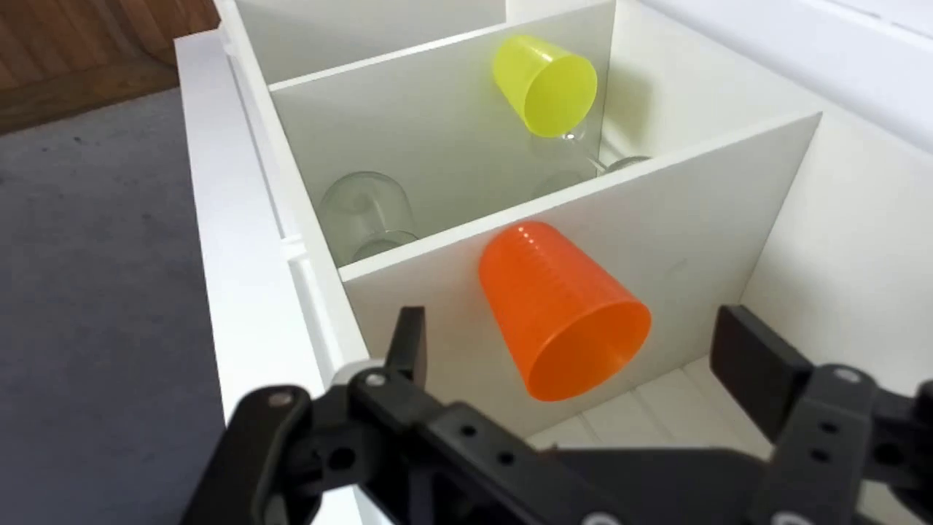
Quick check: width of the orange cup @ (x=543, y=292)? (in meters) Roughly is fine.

0.07 meters

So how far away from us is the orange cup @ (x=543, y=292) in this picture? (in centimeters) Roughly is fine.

28 centimeters

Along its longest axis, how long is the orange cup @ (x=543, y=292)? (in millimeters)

105 millimeters

